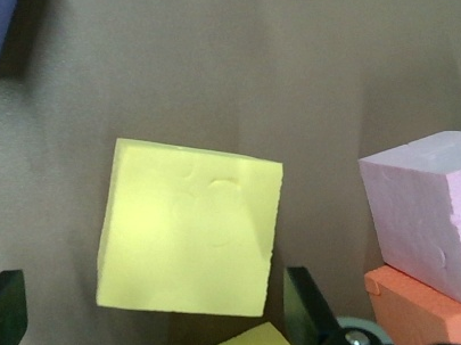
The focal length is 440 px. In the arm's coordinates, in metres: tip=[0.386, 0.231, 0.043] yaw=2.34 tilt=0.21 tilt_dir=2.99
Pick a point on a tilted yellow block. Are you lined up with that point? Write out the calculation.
Tilted yellow block: pixel (189, 228)
Going straight down, the gripper lands at: (155, 275)
Offset right in the image: about 0.012 m
Offset up in the image: about 0.017 m
Image right, in the arm's axes = (cos(yaw), sin(yaw)) = (cos(2.34), sin(2.34)) = (-0.696, 0.718)
Image up, in the arm's axes = (-sin(yaw), cos(yaw)) = (-0.718, -0.696)
Move = offset right * image right + offset up * image up = 0.012 * (-0.696, 0.718) + 0.017 * (-0.718, -0.696) = (-0.021, -0.003) m
Target = tip + move = (0.386, 0.231) + (-0.021, -0.003) = (0.365, 0.228) m
Length of the move = sqrt((-0.021)^2 + (-0.003)^2) = 0.021 m
Lined up (within 0.02 m)? 0.021 >= 0.02, so no
